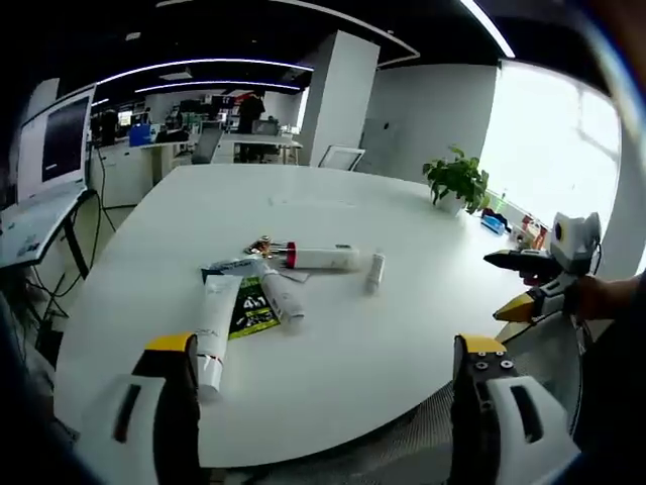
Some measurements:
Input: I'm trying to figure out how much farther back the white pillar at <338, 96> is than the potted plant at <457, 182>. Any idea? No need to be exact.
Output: 1.6 m.
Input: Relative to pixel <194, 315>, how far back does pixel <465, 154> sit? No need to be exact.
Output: 1.8 m.
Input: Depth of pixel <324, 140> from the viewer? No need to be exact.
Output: 2.8 m.
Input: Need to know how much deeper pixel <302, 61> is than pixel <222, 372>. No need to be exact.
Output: 3.4 m.
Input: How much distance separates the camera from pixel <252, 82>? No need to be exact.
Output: 4.5 m.
